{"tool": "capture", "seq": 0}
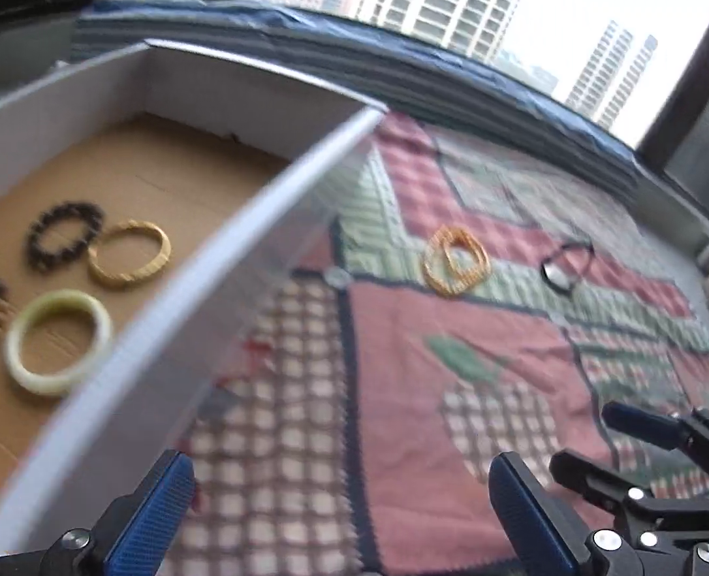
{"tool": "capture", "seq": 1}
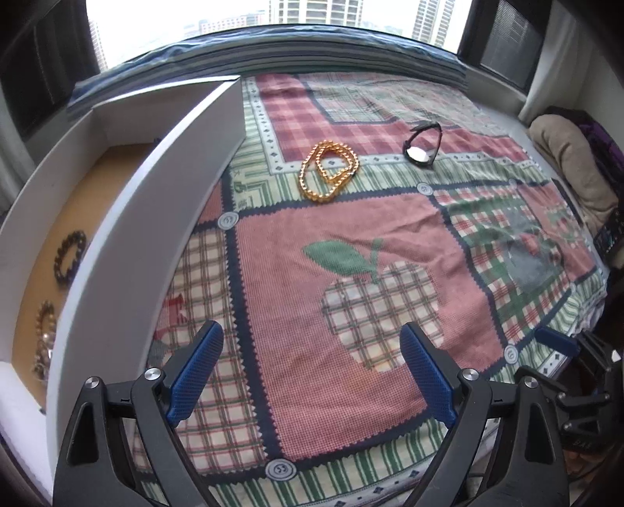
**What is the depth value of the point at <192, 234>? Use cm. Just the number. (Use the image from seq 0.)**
31.5

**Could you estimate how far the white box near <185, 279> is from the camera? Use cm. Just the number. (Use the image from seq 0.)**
16.0

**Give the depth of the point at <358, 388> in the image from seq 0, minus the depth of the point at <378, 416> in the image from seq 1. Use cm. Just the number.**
11.2

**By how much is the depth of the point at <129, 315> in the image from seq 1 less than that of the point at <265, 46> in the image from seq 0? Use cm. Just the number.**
42.1

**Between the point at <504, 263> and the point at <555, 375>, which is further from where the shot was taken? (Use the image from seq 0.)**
point at <504, 263>

